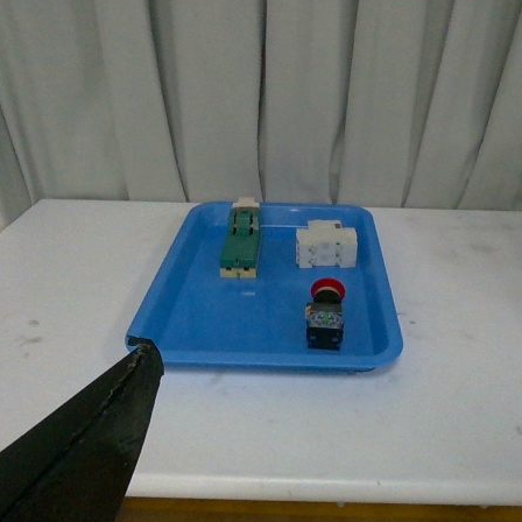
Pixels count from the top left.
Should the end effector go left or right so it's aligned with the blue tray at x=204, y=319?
For the blue tray at x=204, y=319, it's left.
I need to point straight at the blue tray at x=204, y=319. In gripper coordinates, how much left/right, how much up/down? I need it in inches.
It's 4.4 in left and 9.8 in down in the gripper's frame.
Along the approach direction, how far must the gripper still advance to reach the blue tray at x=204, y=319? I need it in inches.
Estimated 12.8 in.
